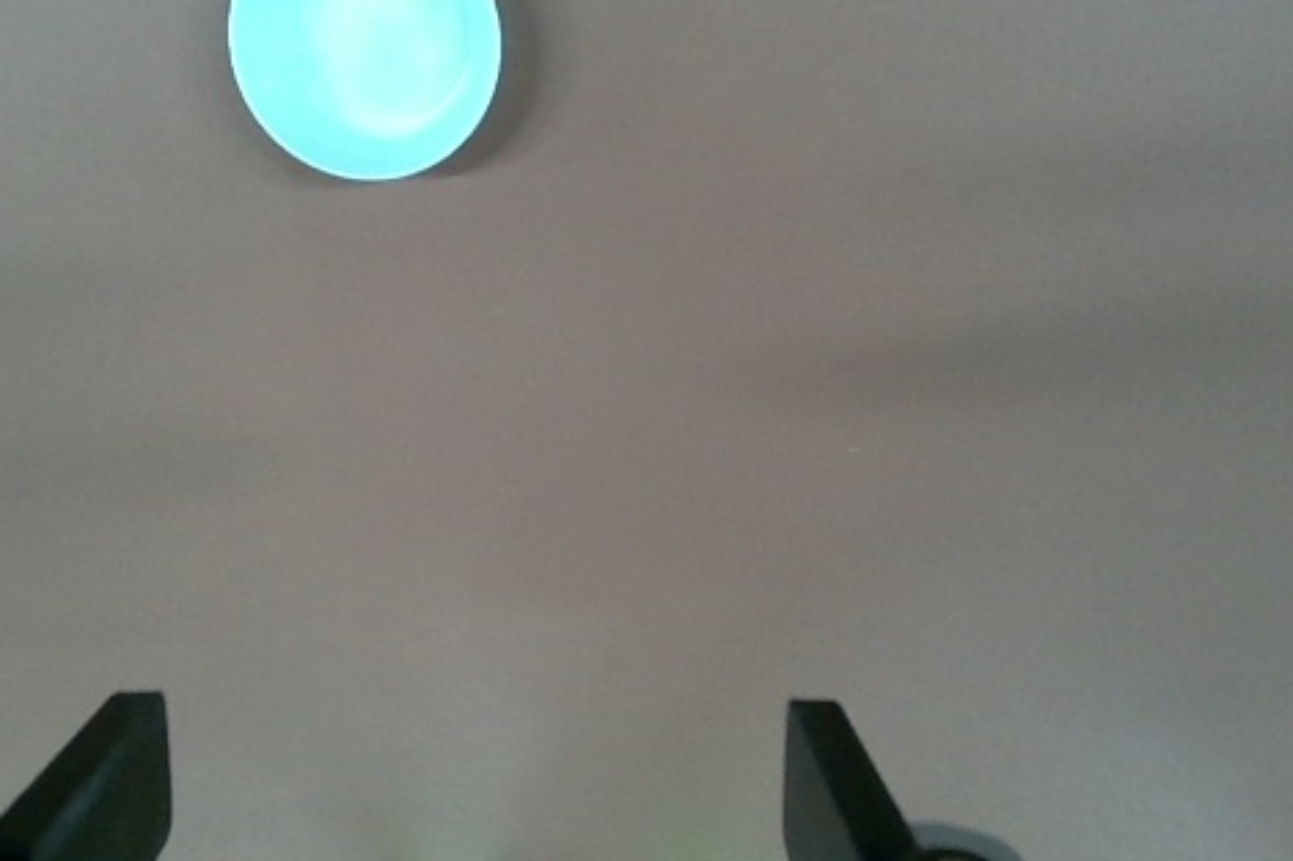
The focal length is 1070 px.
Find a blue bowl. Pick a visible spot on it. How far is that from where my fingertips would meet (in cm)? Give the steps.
Where the fingertips would meet: pixel (487, 724), depth ≈ 16.4 cm
Blue bowl: pixel (364, 28), depth ≈ 50.0 cm
Ahead = object depth − fingertip depth = 50.0 − 16.4 = 33.6 cm
Right of the fingertips ≈ -8.0 cm
Down from the fingertips ≈ -20.5 cm
Distance = √(ahead² + right² + down²) = √(33.6² + (-8.0)² + (-20.5)²) = 40.2 cm
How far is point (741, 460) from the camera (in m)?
0.574
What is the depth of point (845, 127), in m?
0.513
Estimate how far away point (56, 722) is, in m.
0.646
